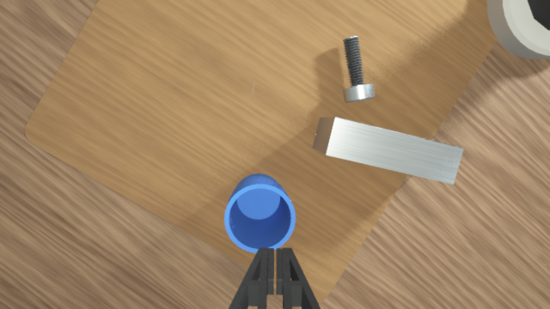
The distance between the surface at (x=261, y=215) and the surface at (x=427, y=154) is 0.131 m.
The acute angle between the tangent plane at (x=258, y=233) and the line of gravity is 3°.
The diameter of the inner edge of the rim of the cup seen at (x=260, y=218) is 0.040 m.
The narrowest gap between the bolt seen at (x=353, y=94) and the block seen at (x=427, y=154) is 0.014 m.
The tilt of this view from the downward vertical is 7°.
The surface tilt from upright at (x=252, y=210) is 90°.
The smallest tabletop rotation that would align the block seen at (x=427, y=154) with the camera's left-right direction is 13°.
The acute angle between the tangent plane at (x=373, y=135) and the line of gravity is 90°.
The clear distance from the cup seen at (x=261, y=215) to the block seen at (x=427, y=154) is 0.036 m.
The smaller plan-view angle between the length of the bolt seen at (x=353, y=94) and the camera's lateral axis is 80°.
